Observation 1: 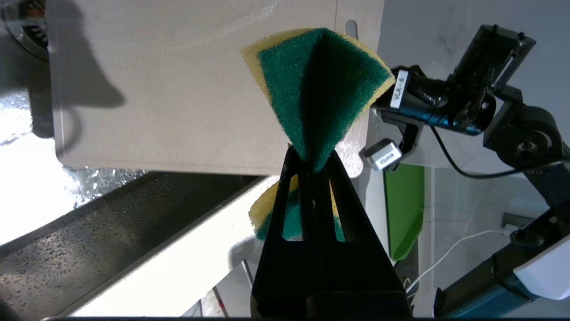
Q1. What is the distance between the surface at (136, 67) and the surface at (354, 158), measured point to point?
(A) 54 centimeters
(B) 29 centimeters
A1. B

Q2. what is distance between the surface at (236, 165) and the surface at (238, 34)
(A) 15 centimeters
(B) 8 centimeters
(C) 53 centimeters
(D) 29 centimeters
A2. A

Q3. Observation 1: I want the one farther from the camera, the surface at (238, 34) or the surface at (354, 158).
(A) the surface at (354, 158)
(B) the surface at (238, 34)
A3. A

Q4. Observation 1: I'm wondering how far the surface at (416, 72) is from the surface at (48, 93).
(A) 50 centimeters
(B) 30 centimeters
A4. A

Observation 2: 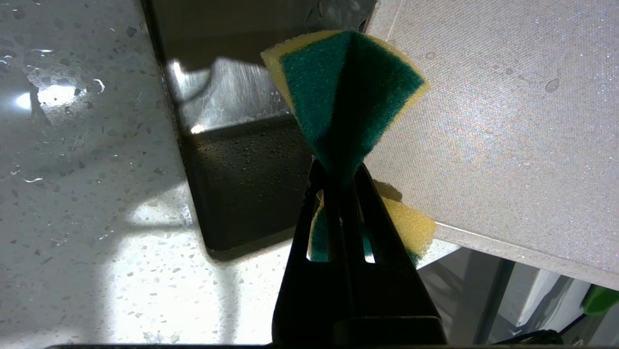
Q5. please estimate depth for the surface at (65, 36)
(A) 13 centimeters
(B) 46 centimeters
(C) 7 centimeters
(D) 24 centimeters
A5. A

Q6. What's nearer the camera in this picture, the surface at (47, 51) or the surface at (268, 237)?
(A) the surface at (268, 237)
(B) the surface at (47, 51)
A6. B

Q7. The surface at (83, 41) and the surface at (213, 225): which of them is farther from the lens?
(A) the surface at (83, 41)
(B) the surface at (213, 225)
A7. B

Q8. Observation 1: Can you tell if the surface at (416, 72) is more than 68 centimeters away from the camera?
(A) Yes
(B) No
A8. B

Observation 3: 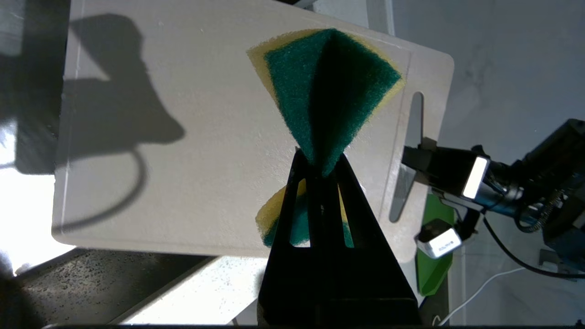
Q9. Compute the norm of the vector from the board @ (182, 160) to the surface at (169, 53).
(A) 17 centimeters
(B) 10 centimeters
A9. B

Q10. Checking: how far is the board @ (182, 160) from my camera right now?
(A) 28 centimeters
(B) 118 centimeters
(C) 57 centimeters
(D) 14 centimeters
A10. A

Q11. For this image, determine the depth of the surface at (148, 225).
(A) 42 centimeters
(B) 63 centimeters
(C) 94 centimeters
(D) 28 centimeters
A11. D

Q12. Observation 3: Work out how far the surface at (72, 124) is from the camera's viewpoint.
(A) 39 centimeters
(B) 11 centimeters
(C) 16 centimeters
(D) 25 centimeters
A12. D

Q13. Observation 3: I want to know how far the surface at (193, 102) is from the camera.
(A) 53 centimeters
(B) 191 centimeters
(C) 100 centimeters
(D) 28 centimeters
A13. D

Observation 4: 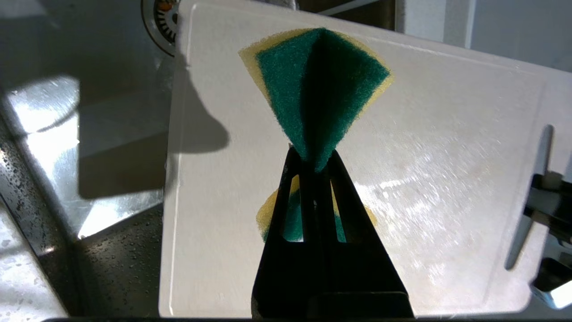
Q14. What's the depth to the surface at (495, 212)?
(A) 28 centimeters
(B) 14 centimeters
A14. A

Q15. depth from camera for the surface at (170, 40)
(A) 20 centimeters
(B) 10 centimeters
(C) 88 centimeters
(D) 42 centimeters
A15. D

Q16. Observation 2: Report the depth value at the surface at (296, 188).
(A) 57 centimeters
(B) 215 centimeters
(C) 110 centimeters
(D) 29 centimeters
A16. D

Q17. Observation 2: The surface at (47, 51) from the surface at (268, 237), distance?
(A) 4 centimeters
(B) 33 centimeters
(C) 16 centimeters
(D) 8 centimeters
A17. C

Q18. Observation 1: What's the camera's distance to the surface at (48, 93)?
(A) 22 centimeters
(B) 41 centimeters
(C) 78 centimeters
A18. B

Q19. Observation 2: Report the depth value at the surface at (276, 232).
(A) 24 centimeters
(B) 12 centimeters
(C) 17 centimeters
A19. A

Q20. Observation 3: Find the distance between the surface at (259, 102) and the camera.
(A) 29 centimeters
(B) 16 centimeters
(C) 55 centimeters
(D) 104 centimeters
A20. A

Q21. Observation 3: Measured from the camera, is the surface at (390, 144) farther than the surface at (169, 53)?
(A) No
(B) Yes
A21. B

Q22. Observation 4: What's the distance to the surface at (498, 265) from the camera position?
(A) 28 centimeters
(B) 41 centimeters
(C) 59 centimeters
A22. A

